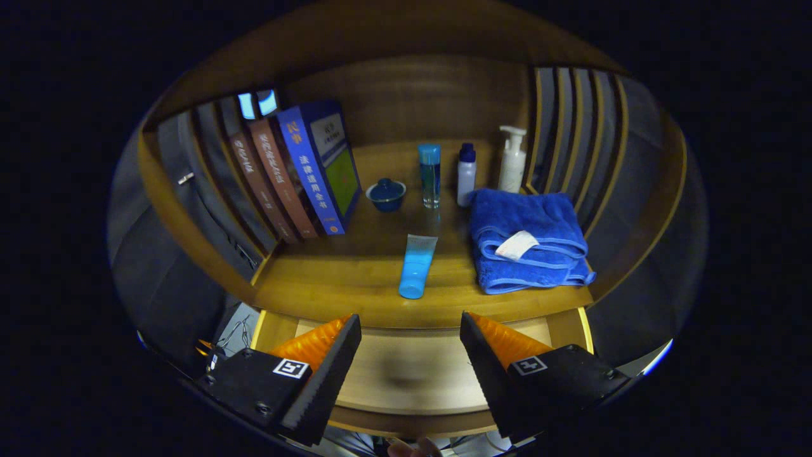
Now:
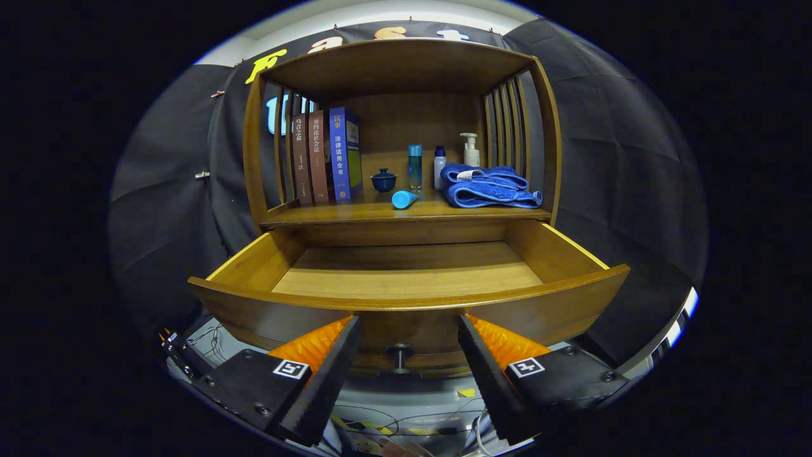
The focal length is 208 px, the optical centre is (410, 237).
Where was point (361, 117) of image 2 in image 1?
[341, 97]
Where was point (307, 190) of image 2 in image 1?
[287, 229]
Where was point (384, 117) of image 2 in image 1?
[377, 92]
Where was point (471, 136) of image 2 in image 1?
[515, 132]
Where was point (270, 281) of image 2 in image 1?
hidden
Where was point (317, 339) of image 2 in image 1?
on the gripper
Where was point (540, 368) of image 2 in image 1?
on the gripper
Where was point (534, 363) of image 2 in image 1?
on the gripper
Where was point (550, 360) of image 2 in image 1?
on the gripper
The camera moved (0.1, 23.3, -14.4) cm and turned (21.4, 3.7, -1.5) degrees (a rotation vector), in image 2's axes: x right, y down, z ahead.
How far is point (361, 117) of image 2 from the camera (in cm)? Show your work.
Match in image 1: (341, 97)
Lens distortion: too large to triangulate
Depth ≈ 54.3 cm
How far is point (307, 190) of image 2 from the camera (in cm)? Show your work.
Match in image 1: (287, 229)
Lens distortion: too large to triangulate
Depth ≈ 44.8 cm
